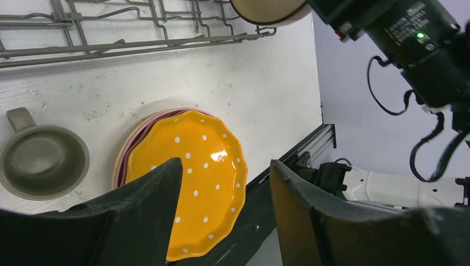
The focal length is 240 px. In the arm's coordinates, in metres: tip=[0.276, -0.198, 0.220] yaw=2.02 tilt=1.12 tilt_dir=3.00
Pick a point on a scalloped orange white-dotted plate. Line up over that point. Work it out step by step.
Scalloped orange white-dotted plate: pixel (190, 136)
Going straight down, the gripper lands at: (99, 144)
Gap right in the picture ≈ 0.102 m
Gap up in the picture ≈ 0.010 m
Picture right, in the arm's axes = (cos(yaw), sin(yaw)) = (cos(2.02), sin(2.02)) = (-0.434, 0.901)
Picture up, in the arm's axes = (-sin(yaw), cos(yaw)) = (-0.901, -0.434)
Move = gap right * picture right + gap up * picture up = 0.102 * (-0.434, 0.901) + 0.010 * (-0.901, -0.434) = (-0.053, 0.088) m
New position = tip + move = (0.276, -0.198) + (-0.053, 0.088) = (0.223, -0.110) m
Distance to move = sqrt((-0.053)^2 + 0.088^2) = 0.103 m
Lined up before moving (within 0.02 m)? 0.103 >= 0.02, so no
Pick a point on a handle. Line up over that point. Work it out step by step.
Handle: pixel (18, 116)
Going straight down, the gripper lands at: (99, 144)
Gap right in the picture ≈ -0.079 m
Gap up in the picture ≈ 0.032 m
Picture right, in the arm's axes = (cos(yaw), sin(yaw)) = (cos(2.02), sin(2.02)) = (-0.434, 0.901)
Picture up, in the arm's axes = (-sin(yaw), cos(yaw)) = (-0.901, -0.434)
Move = gap right * picture right + gap up * picture up = -0.079 * (-0.434, 0.901) + 0.032 * (-0.901, -0.434) = (0.005, -0.085) m
New position = tip + move = (0.276, -0.198) + (0.005, -0.085) = (0.281, -0.283) m
Distance to move = sqrt(0.005^2 + (-0.085)^2) = 0.085 m
Lined up before moving (within 0.02 m)? 0.085 >= 0.02, so no
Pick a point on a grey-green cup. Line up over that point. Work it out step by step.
Grey-green cup: pixel (44, 155)
Going straight down, the gripper lands at: (99, 144)
Gap right in the picture ≈ -0.057 m
Gap up in the picture ≈ -0.007 m
Picture right, in the arm's axes = (cos(yaw), sin(yaw)) = (cos(2.02), sin(2.02)) = (-0.434, 0.901)
Picture up, in the arm's axes = (-sin(yaw), cos(yaw)) = (-0.901, -0.434)
Move = gap right * picture right + gap up * picture up = -0.057 * (-0.434, 0.901) + (-0.007) * (-0.901, -0.434) = (0.031, -0.048) m
New position = tip + move = (0.276, -0.198) + (0.031, -0.048) = (0.307, -0.246) m
Distance to move = sqrt(0.031^2 + (-0.048)^2) = 0.057 m
Lined up before moving (within 0.02 m)? 0.057 >= 0.02, so no
